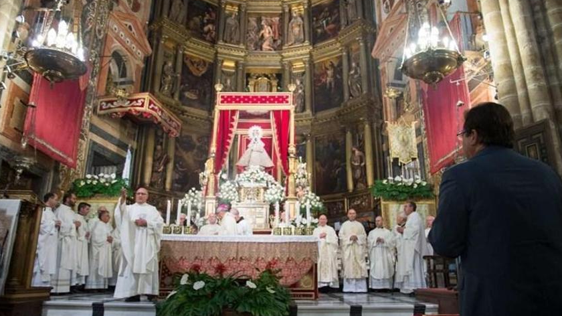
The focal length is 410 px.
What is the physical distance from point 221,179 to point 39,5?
7237mm

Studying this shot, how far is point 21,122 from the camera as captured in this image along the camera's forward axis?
927cm

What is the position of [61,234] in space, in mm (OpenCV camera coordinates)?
(-4195, 1462, 7787)

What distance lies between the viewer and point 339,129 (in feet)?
55.0

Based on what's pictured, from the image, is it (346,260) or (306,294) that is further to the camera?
(346,260)

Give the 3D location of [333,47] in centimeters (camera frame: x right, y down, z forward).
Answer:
(234, -490, 1813)

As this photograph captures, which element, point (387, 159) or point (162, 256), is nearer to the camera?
point (162, 256)

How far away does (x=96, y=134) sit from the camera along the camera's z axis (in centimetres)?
1278

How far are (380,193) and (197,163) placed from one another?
850 centimetres

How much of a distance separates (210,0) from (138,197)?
1532 cm

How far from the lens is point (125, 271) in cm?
617

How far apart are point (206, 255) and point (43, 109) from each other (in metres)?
5.91

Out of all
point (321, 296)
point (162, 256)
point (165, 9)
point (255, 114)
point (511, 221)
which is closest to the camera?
point (511, 221)

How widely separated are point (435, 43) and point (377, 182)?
5.56m

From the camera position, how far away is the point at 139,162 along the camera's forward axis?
14805 mm

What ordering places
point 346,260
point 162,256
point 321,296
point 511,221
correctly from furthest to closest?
1. point 346,260
2. point 321,296
3. point 162,256
4. point 511,221

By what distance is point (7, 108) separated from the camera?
8.84 m

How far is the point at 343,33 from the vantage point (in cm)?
1769

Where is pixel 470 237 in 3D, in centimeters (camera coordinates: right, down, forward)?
(80, 34, 173)

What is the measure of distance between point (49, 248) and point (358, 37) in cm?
1388

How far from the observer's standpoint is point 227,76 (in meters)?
18.9

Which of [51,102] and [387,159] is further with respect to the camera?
[387,159]

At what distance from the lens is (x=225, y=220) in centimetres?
865
